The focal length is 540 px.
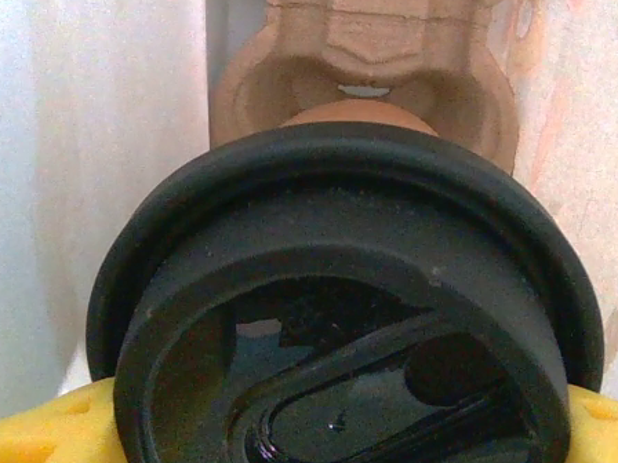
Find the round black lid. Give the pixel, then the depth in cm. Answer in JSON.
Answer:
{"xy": [306, 219], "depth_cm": 6.9}

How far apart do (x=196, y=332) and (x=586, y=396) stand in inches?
2.38

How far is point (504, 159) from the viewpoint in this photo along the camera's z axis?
0.179 metres

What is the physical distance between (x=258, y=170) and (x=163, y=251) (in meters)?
0.020

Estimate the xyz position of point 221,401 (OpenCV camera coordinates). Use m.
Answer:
(-0.013, 0.025, 0.079)

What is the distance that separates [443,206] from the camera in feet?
0.253

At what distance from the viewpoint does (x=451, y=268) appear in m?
0.067

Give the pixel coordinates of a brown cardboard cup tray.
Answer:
[380, 11]

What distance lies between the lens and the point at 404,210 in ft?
0.239

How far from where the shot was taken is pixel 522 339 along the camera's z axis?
6.7cm

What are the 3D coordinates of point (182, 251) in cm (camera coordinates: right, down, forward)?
(-1.8, 0.3, 7.6)

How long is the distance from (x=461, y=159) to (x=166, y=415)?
0.056m

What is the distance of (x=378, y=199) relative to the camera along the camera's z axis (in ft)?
0.242

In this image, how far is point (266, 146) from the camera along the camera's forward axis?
0.075 m

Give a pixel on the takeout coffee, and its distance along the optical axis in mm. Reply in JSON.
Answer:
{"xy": [345, 342], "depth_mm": 74}

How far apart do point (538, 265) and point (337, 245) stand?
36 millimetres

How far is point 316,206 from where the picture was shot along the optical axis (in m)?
0.071
